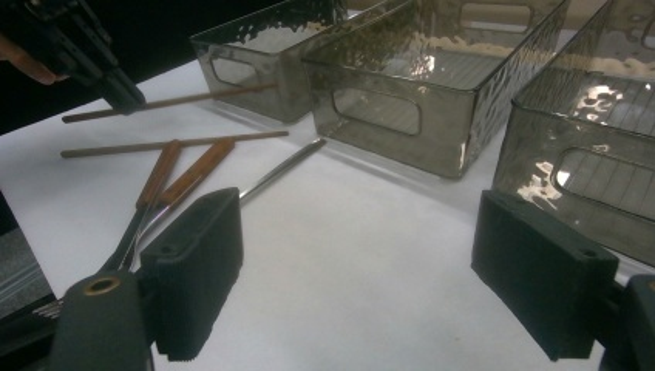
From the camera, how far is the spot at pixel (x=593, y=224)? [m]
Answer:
0.195
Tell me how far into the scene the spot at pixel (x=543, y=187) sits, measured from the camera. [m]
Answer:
0.205
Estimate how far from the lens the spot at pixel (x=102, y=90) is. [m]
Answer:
0.321
